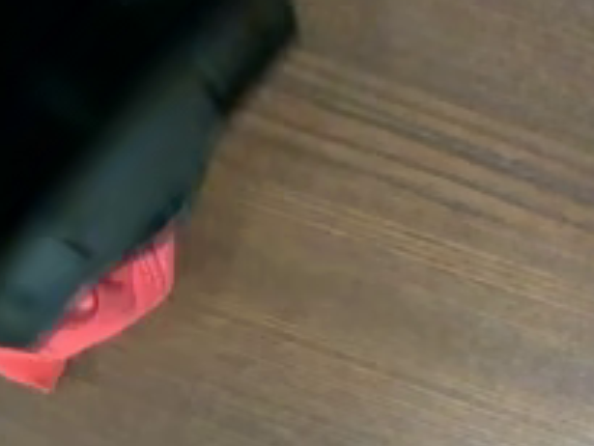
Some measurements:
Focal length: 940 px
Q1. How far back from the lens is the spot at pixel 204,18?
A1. It's roughly 12.2cm from the lens.

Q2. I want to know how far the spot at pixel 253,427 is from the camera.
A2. I'd say 36.6cm.

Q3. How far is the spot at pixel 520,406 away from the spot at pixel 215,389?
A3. ~11.7cm

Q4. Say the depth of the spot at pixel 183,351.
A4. That's 36.8cm.

